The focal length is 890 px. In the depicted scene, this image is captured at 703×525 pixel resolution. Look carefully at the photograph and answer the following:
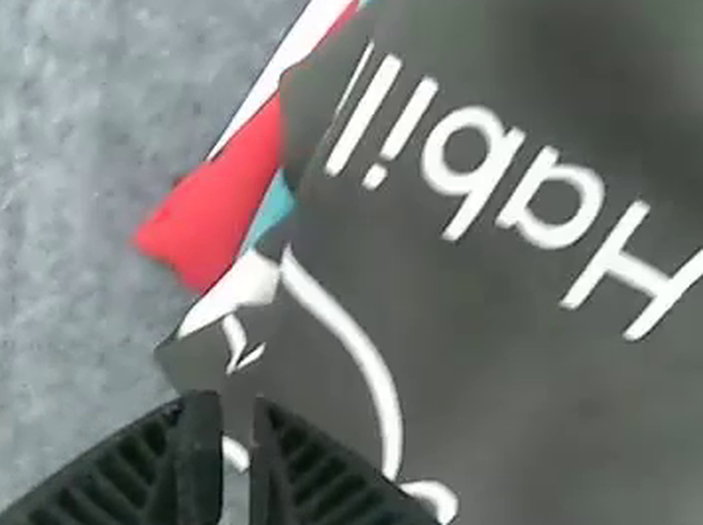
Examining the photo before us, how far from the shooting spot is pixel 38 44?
7.22 inches

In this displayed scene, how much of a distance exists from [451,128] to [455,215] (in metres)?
0.015

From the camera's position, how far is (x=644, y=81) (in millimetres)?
149

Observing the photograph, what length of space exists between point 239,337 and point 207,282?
0.018 meters

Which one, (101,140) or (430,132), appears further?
(101,140)

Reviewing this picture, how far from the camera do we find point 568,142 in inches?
5.98

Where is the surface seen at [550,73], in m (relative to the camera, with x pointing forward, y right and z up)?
(0.150, 0.033, 0.031)

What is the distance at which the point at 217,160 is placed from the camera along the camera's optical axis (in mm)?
179

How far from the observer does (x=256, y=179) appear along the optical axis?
17.3 cm

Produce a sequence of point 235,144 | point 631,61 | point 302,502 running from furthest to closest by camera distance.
point 235,144, point 631,61, point 302,502

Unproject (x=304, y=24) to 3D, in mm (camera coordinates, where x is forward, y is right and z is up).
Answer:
(183, -10, 49)

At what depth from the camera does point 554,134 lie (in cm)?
15.2

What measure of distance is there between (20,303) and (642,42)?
5.31 inches

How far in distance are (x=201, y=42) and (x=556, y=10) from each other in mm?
80

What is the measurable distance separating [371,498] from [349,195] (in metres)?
0.064

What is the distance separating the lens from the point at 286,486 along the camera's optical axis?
4.33 inches

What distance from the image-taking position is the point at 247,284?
0.174 m

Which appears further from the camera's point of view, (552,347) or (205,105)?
(205,105)

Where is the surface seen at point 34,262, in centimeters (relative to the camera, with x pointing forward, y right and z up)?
(19.1, -7.0, 0.0)

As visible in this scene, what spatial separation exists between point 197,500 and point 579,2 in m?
0.098

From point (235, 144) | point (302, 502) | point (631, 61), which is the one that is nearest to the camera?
point (302, 502)

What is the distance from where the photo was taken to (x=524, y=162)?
0.153 meters

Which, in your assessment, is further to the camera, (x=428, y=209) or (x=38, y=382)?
(x=38, y=382)
